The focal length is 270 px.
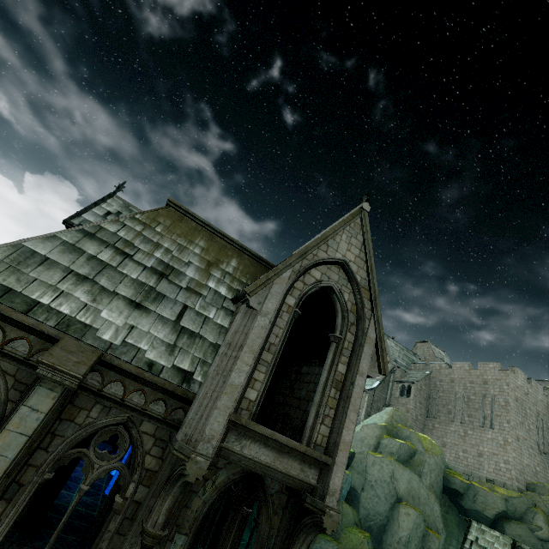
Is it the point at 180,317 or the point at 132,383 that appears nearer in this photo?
the point at 132,383

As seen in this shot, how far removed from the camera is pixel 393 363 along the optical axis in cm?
4047

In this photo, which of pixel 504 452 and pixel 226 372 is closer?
pixel 226 372

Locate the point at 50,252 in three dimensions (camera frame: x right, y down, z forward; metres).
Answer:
(-6.07, -0.59, 7.43)

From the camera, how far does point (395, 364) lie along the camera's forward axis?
39875 millimetres

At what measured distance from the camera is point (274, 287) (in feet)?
26.5

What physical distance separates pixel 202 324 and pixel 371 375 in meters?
5.61

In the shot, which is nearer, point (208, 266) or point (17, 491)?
point (17, 491)

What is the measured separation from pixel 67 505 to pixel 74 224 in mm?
12716

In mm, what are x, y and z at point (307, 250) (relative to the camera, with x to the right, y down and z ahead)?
(1073, -767, 8922)

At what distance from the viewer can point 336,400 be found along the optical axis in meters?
8.18

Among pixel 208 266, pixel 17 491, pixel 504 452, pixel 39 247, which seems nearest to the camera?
pixel 17 491

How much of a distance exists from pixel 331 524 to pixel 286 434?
11.0ft

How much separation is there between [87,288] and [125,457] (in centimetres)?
1383

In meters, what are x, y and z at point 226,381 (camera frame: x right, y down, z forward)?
(-1.21, 2.66, 6.84)

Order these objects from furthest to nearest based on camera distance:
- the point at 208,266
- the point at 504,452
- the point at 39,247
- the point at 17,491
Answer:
the point at 504,452 → the point at 208,266 → the point at 39,247 → the point at 17,491

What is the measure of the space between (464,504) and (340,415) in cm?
2488

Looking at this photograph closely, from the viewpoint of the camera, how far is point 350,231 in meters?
10.2

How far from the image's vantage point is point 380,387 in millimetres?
38969

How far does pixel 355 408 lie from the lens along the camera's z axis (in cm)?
811

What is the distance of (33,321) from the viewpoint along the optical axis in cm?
615

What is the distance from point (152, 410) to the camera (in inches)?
265

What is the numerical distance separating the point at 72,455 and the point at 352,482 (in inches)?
1033
